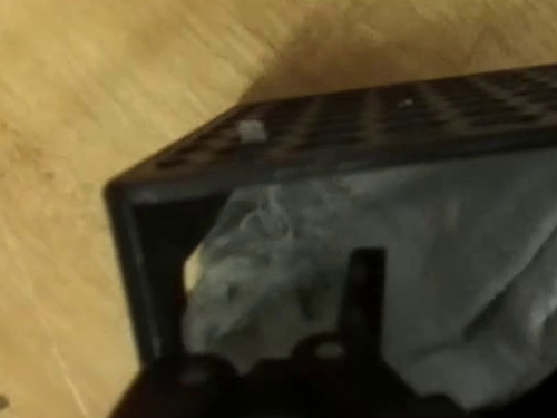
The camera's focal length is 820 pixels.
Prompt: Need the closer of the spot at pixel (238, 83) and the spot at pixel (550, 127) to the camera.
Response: Should be the spot at pixel (550, 127).

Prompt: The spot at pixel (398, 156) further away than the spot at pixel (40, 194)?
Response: Nope.

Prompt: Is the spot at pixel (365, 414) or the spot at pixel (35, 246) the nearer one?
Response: The spot at pixel (365, 414) sits closer.

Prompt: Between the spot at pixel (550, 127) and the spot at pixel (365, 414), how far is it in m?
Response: Roughly 0.064 meters.

